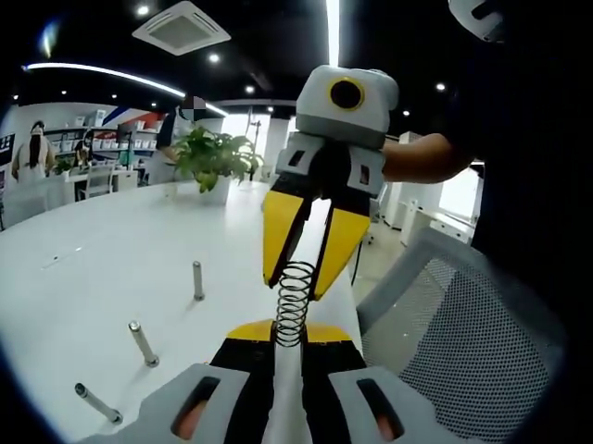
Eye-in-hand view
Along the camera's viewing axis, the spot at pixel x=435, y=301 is 0.19 m out.
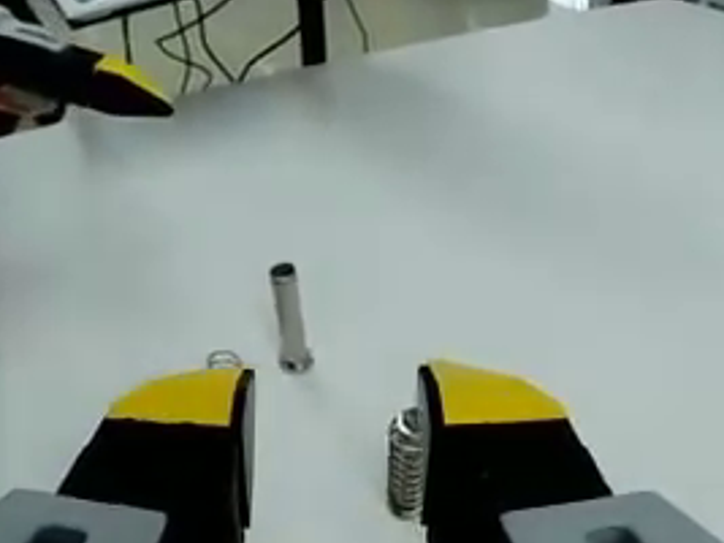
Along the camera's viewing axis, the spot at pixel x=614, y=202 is 0.37 m out.
